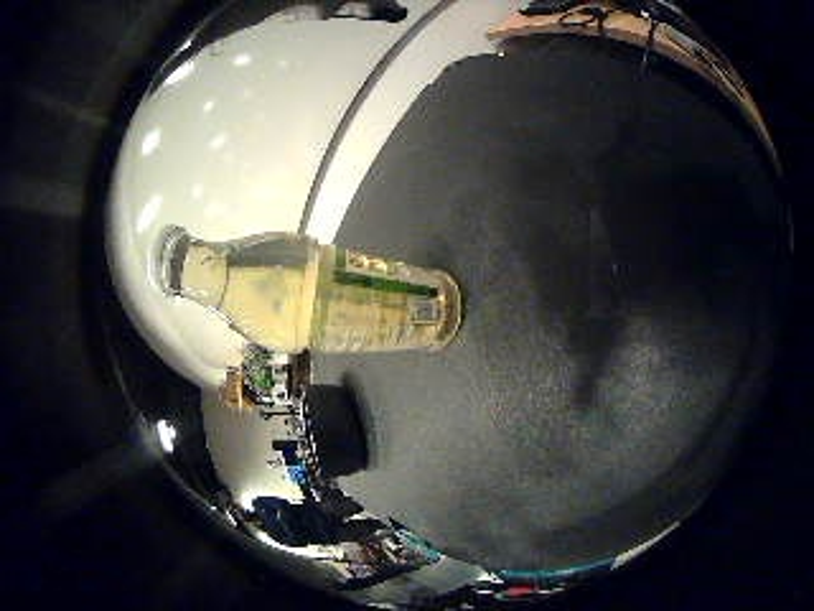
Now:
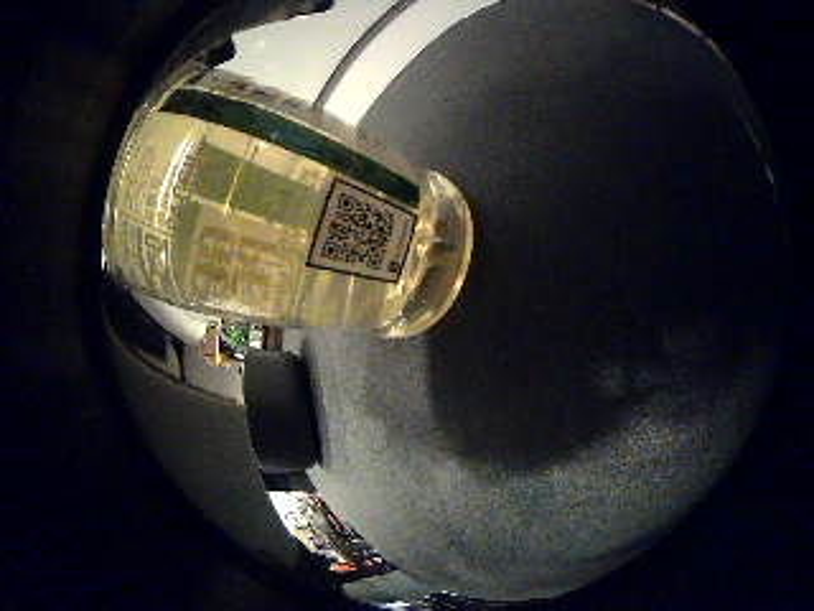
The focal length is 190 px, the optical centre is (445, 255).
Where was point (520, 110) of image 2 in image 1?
[460, 244]
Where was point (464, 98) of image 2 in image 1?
[434, 219]
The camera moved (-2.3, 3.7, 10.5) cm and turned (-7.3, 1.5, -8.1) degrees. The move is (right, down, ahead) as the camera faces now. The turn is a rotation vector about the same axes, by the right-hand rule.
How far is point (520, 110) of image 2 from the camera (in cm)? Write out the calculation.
In image 1: (460, 244)
Lens distortion: too large to triangulate
Estimated depth ≈ 7.3 cm
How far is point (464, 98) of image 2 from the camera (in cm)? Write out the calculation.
In image 1: (434, 219)
Lens distortion: too large to triangulate
Estimated depth ≈ 10.8 cm
